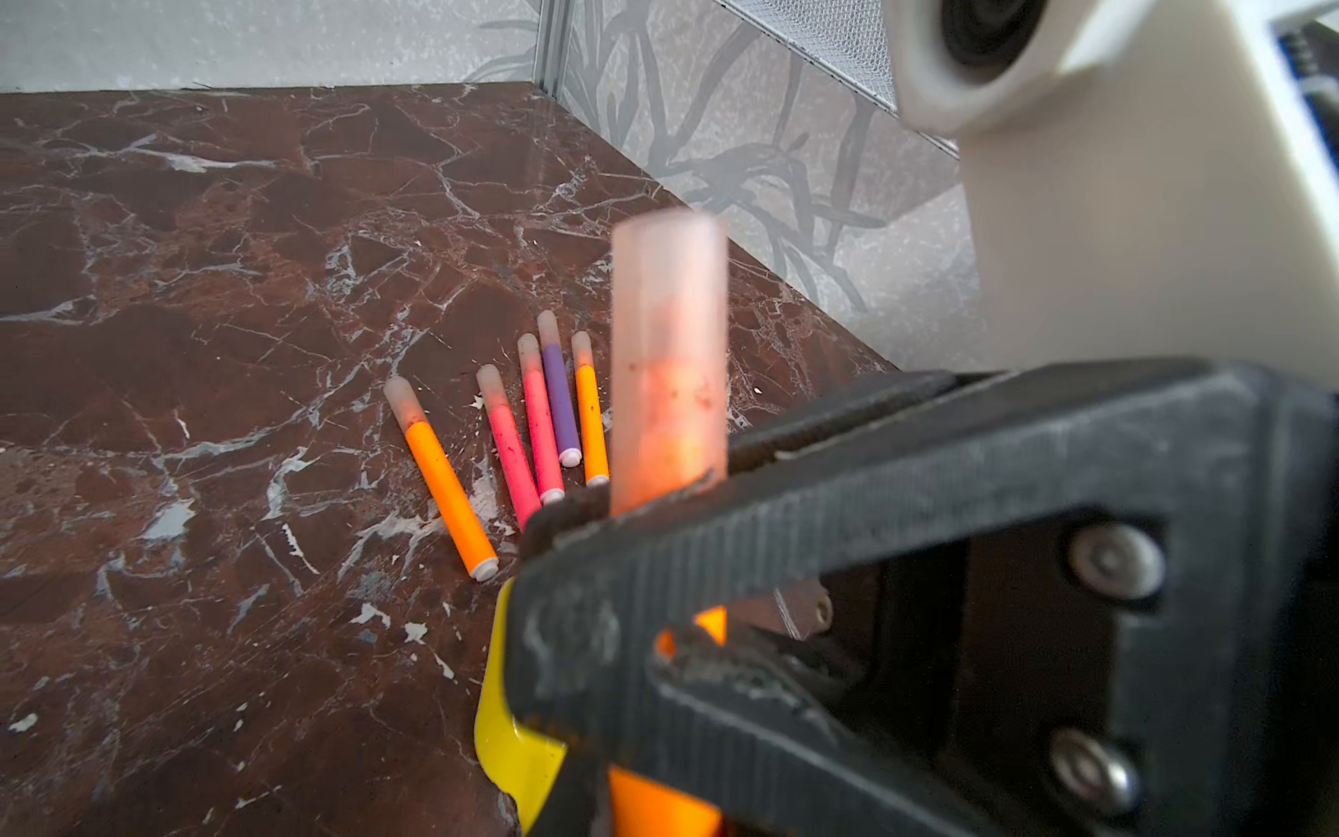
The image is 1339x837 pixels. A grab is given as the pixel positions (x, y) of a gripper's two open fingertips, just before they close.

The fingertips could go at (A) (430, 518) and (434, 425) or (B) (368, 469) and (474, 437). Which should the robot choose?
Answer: B

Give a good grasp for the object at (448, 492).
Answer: [[403, 489], [468, 465]]

